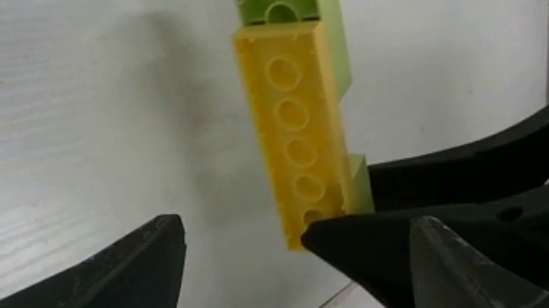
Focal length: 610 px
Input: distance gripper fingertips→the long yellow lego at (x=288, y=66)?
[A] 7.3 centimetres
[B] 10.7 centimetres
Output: A
